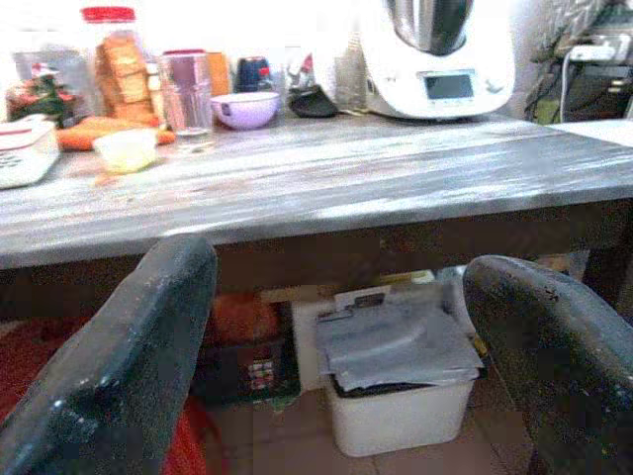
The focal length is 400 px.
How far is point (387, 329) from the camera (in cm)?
89.7
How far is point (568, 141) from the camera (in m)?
0.592
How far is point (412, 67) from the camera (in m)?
0.760
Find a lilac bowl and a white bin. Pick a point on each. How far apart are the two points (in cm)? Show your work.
Lilac bowl: pixel (244, 111), depth ≈ 77.6 cm
White bin: pixel (406, 420), depth ≈ 87.2 cm
Difference in the image plane ≈ 72.1 cm
Depth difference = 87.2 - 77.6 = 9.6 cm
Distance = sqrt(difference in the image plane^2 + depth difference^2) = sqrt(72.1^2 + 9.6^2) = 72.7 cm
